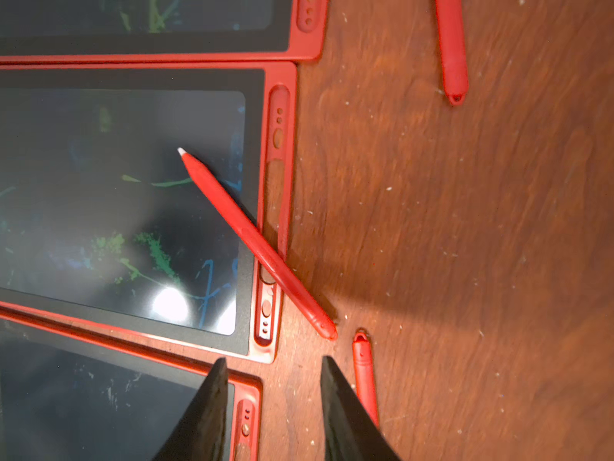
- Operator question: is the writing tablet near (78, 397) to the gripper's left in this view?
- Yes
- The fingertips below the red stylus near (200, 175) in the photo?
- Yes.
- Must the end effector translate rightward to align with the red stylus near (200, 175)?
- No
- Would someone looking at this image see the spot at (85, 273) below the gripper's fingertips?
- No.
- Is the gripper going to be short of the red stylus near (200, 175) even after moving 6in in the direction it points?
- No
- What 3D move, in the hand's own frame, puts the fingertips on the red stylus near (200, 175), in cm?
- Shift 4.1cm left, 5.2cm up and 6.6cm forward.
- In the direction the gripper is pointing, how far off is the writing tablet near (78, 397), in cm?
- Around 4.3cm forward.
